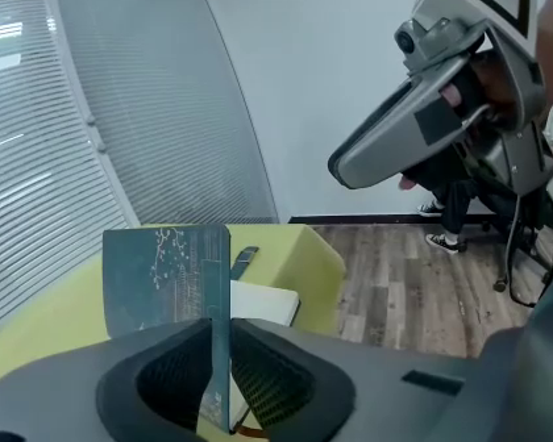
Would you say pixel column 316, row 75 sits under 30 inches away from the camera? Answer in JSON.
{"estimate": false}
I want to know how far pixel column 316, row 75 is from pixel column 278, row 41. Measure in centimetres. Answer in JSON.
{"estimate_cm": 34.3}
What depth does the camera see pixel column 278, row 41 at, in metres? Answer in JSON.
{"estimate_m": 1.078}
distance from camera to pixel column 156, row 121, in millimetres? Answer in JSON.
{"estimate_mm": 680}
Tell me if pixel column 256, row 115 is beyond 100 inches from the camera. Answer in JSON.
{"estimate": false}
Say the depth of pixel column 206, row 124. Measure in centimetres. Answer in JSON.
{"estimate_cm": 95.2}
